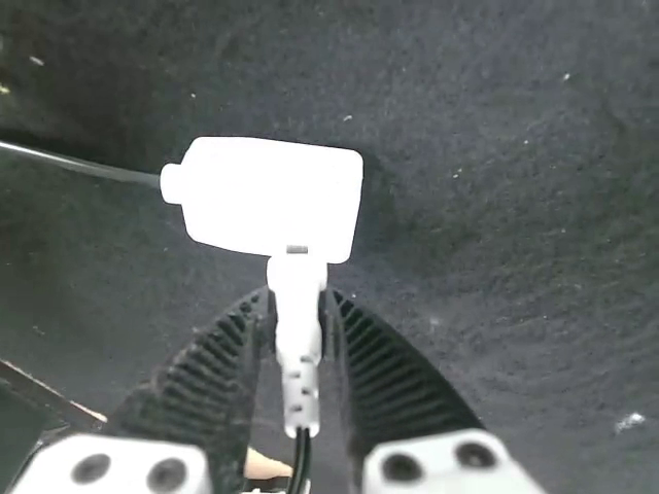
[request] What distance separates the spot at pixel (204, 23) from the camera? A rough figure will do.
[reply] Close to 0.12 m.
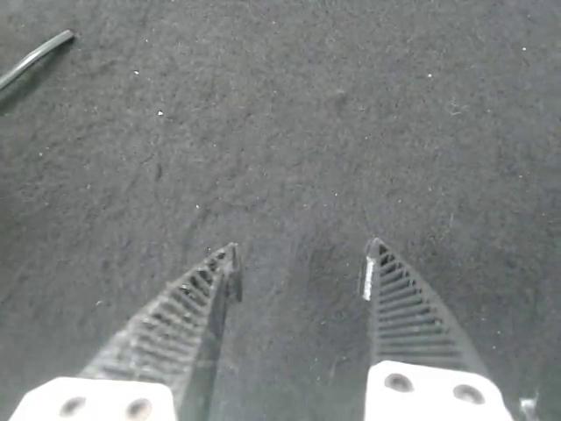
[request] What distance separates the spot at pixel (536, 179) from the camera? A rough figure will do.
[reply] Close to 0.17 m.
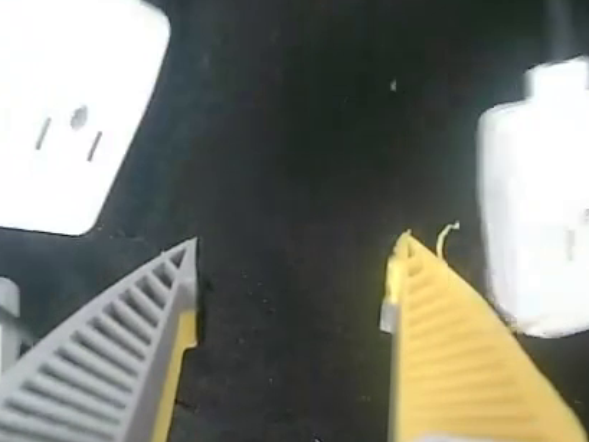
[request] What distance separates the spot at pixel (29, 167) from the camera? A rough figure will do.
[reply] Close to 0.12 m.
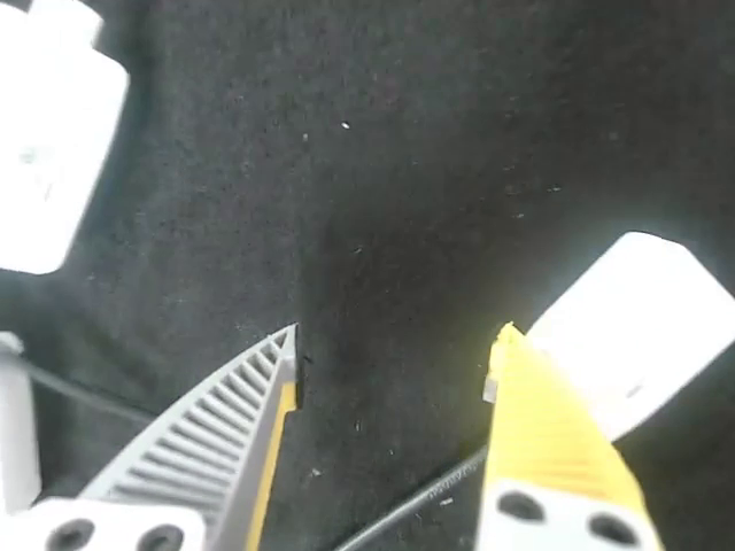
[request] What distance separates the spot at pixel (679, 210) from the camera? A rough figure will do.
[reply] Close to 0.14 m.
